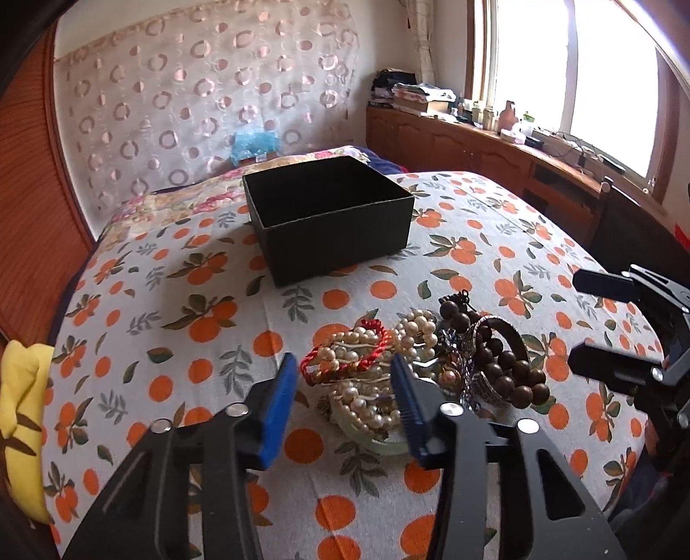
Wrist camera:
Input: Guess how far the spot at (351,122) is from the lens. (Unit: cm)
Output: Close to 188.2 cm.
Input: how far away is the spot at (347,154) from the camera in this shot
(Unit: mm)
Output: Its depth is about 1316 mm.
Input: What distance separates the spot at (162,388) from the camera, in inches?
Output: Estimated at 5.6 in.
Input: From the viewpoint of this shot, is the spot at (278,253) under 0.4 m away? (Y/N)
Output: Y.
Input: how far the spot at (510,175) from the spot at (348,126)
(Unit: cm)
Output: Roughly 140.9 cm in a straight line.
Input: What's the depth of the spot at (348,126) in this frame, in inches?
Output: The camera is 74.9 in from the spot at (348,126).
